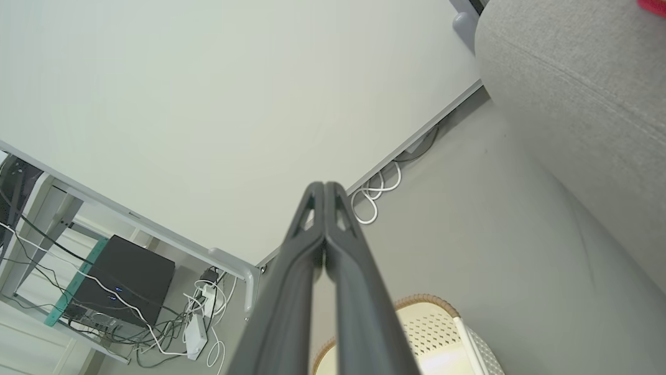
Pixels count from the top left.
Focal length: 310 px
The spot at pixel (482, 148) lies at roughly 70.8cm from the camera.
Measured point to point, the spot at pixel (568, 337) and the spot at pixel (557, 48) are 39.3cm apart.
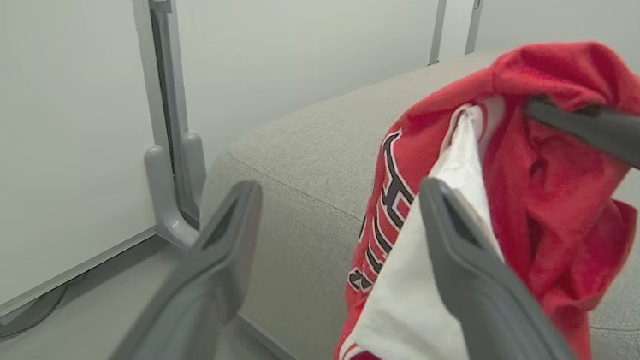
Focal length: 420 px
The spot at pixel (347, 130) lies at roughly 54.8cm from the camera.
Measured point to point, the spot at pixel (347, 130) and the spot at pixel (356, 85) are 69.7cm apart.
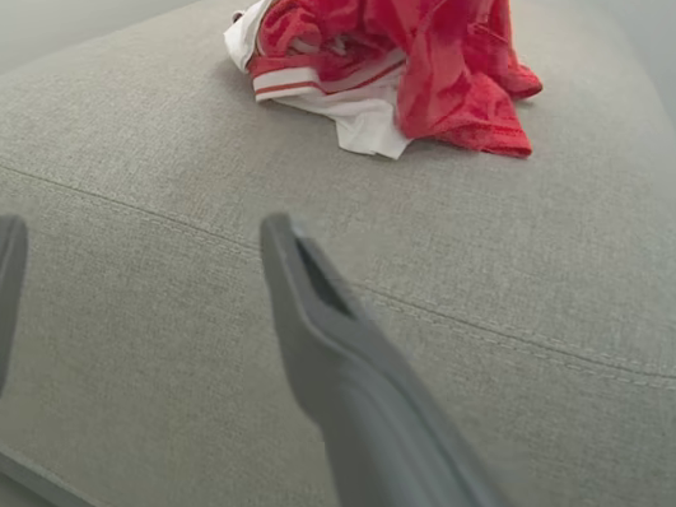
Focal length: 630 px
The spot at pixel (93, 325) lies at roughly 33.7cm from the camera.
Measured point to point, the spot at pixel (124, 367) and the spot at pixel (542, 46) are 51.5cm apart.
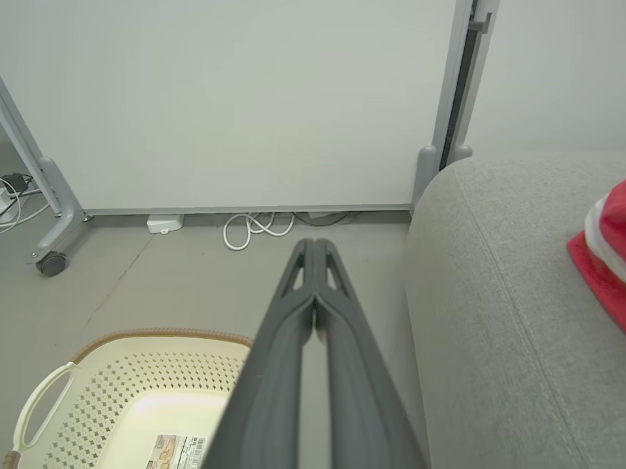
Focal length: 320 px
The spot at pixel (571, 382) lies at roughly 20.0cm from the camera.
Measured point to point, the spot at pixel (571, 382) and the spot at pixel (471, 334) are 8.7cm apart.
